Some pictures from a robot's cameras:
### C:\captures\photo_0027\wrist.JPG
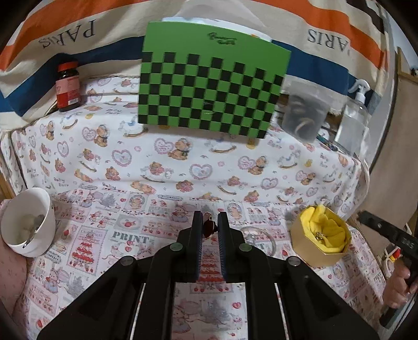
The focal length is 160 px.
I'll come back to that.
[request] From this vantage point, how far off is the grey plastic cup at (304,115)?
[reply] 0.24 metres
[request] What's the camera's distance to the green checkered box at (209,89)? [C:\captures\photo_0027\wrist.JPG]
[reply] 0.17 metres
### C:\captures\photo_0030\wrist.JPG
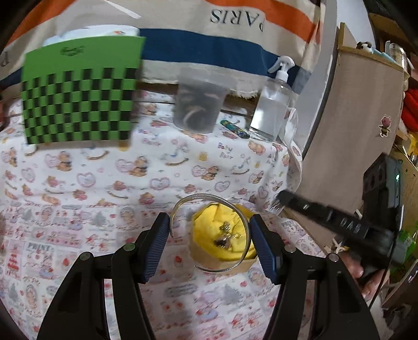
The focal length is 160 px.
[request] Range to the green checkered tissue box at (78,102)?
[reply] 0.13 metres
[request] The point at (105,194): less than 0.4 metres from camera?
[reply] Yes
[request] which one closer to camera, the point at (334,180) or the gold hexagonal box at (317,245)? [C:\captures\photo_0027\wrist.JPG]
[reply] The gold hexagonal box at (317,245)
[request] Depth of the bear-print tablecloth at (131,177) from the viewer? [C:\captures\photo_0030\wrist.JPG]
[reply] 0.24 metres
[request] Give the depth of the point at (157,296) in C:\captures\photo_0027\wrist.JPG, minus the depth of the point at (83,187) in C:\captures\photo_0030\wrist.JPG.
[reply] -0.17 metres
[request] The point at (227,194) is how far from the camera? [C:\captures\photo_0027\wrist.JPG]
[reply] 0.30 metres
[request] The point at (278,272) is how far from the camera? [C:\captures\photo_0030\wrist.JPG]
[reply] 0.06 metres
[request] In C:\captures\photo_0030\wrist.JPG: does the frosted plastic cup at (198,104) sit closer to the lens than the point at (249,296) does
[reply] No
